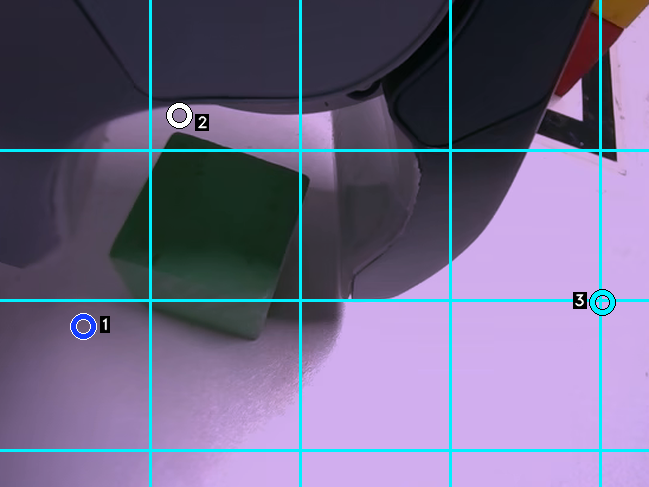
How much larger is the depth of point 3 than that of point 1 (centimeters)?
about 4.0 cm
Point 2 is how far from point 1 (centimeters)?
about 8.4 cm
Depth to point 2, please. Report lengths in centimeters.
about 17.8 cm
